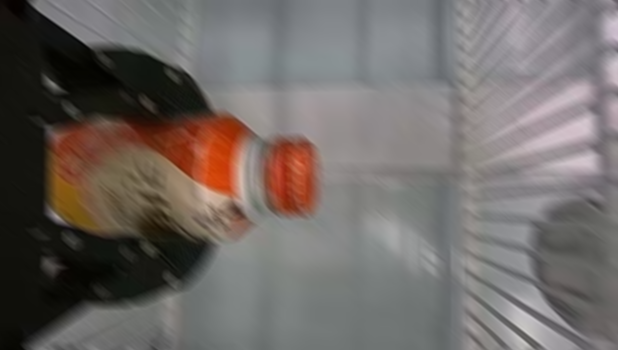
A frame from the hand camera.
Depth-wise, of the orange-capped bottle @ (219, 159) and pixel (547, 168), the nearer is the orange-capped bottle @ (219, 159).
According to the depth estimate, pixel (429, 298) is 11.9 in from the camera.
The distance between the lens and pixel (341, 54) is 13.6 in.
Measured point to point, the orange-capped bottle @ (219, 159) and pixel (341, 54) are 10.2 in apart.
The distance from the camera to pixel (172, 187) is 5.1 in.
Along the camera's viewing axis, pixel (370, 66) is 13.3 in out.
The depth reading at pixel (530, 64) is 12.0 in.
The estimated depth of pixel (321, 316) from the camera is 12.3 in.
